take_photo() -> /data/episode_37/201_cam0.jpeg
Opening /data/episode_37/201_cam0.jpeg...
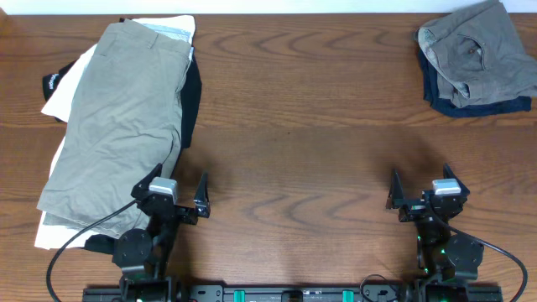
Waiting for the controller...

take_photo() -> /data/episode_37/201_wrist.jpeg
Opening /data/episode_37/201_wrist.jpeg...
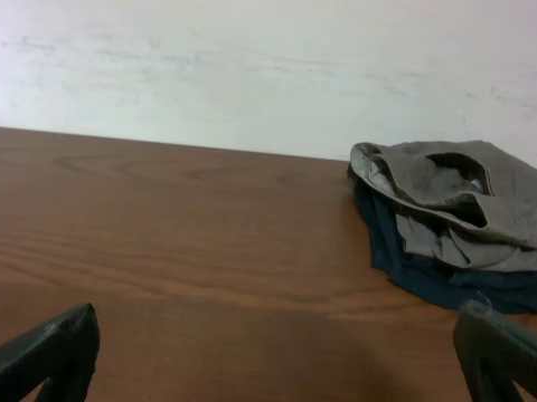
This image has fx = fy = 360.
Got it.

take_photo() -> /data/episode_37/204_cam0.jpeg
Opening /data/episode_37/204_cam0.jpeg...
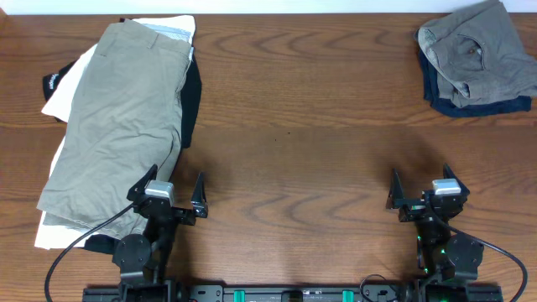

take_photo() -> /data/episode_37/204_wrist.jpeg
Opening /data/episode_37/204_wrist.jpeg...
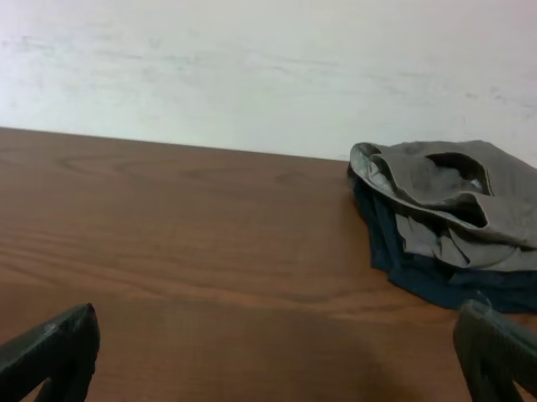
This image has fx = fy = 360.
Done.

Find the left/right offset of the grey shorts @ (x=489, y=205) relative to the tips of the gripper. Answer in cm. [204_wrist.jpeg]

right by 18.8cm

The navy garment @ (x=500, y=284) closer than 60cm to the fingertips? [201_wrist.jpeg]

yes

